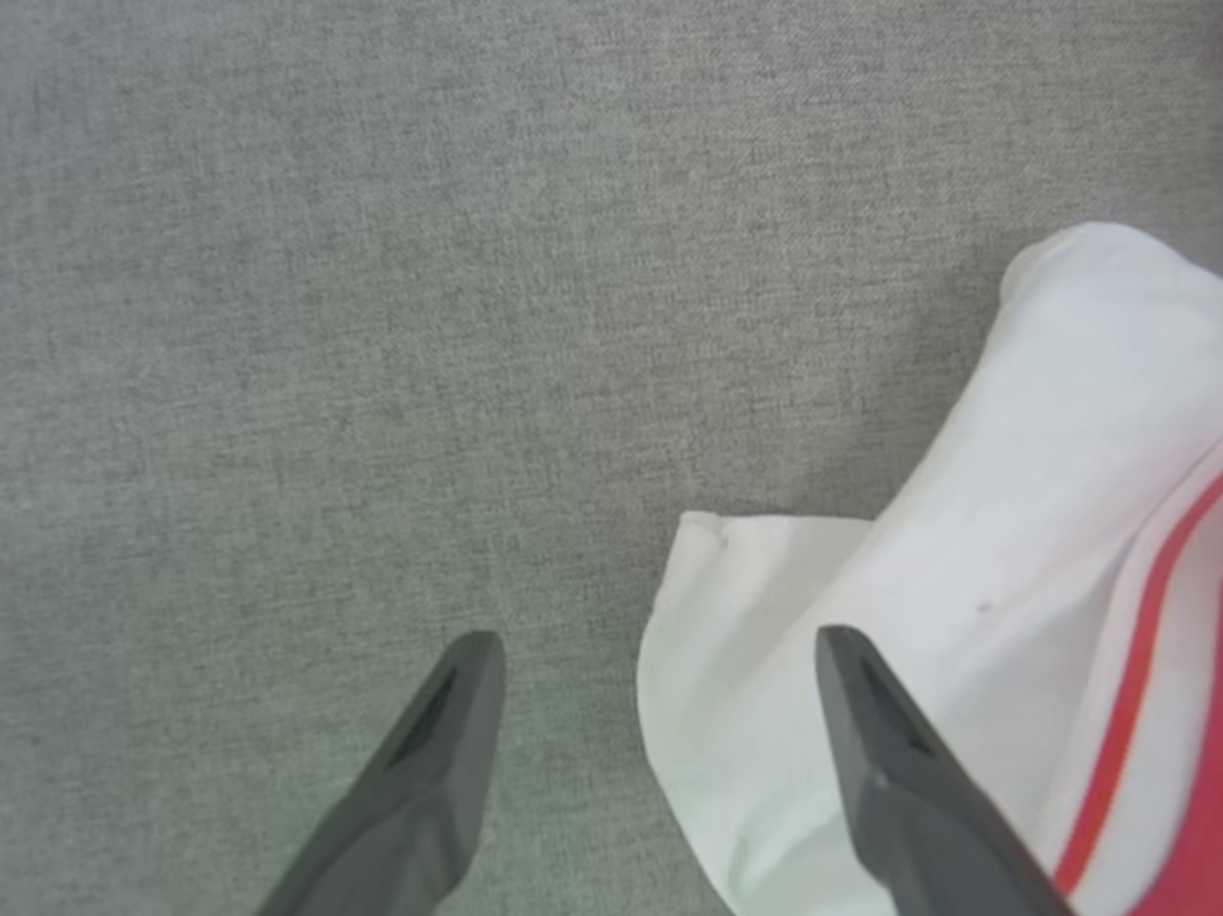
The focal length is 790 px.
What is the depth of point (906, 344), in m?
0.147
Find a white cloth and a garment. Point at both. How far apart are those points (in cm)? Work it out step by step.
White cloth: at (967, 579), depth ≈ 12.5 cm
Garment: at (1130, 563), depth ≈ 12.6 cm
Gap across the image ≈ 2.7 cm
Depth gap = 12.6 - 12.5 = 0.1 cm
Distance = √(gap across the image² + depth gap²) = √(2.7² + 0.1²) = 2.7 cm
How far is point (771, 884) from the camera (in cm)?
13.3
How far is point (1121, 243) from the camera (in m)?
0.127
